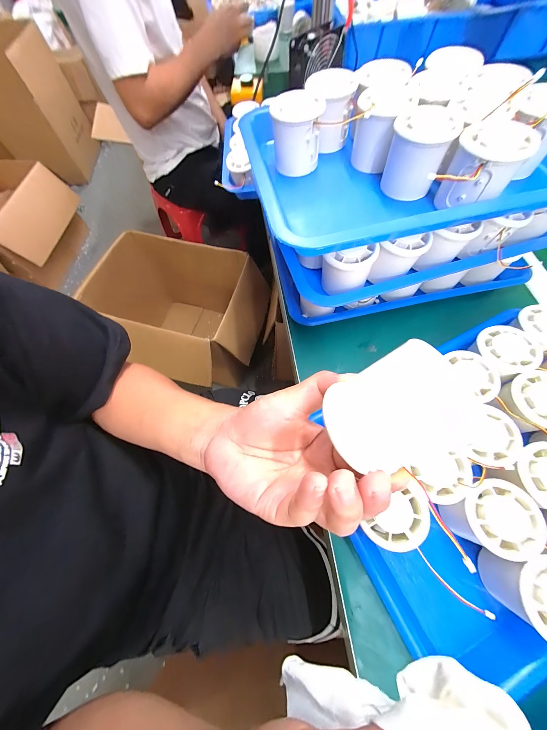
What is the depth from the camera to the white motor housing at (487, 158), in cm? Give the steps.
Edge pixels: (515, 121), (440, 209)
Actual size parallel to the image plane: about 10.6 cm
Size in the image = sqrt((515 - 440)^2 + (209 - 121)^2) = 116 px
Focal length: about 250 px
Distance from the camera = focal length * actual size / size in the image = 250 * 10.6 / 116 = 22.8 cm
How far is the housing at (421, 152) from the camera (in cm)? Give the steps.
Edge pixels: (439, 105), (388, 197)
Actual size parallel to the image plane: about 10.7 cm
Size in the image = sqrt((439 - 388)^2 + (197 - 105)^2) = 105 px
Distance from the camera = focal length * actual size / size in the image = 250 * 10.7 / 105 = 25.5 cm
